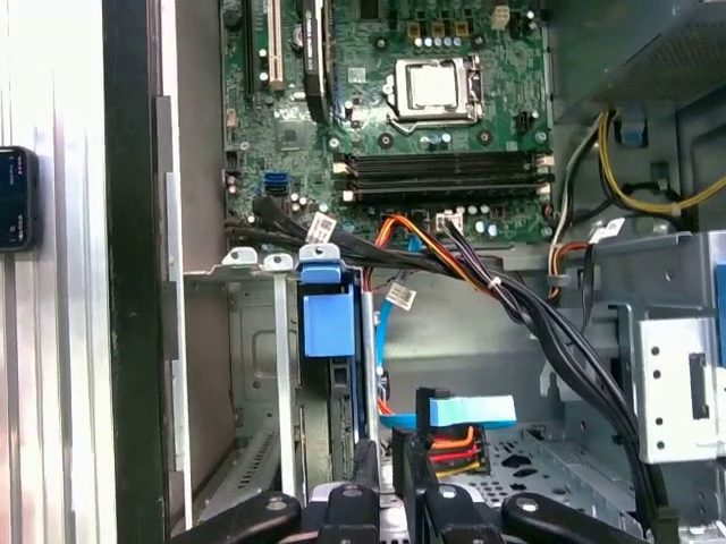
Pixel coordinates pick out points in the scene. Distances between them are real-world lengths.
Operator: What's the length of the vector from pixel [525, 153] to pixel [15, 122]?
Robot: 39.0 centimetres
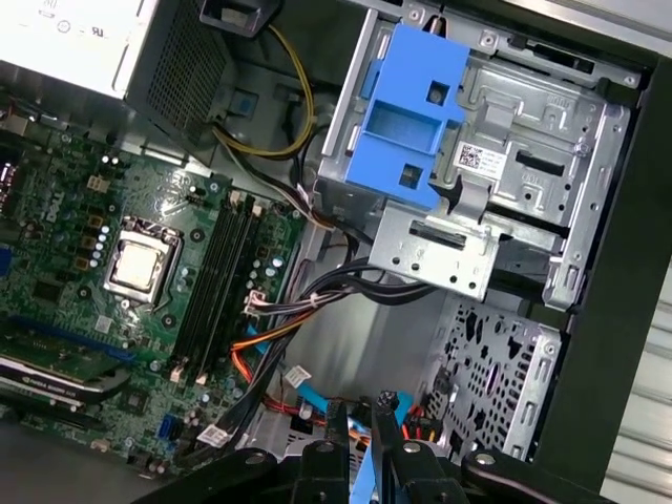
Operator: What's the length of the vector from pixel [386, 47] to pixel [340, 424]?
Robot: 17.4 centimetres
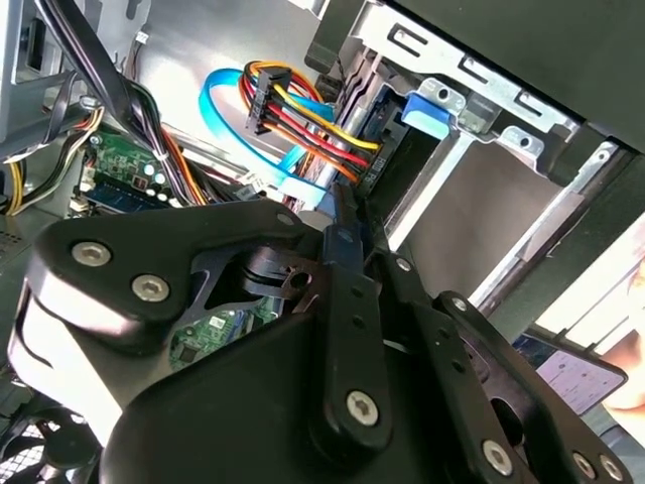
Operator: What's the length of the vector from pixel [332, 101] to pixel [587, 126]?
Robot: 15.4 centimetres
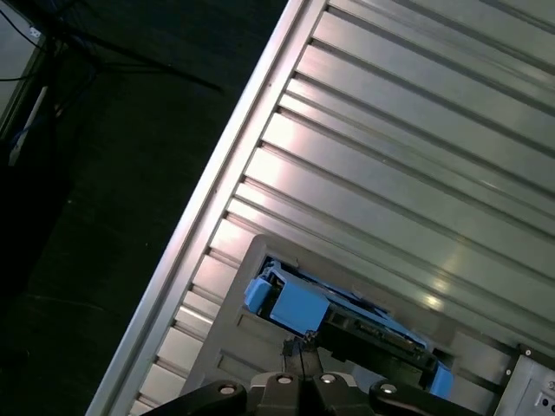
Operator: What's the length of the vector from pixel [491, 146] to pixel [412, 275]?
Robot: 15.3 centimetres
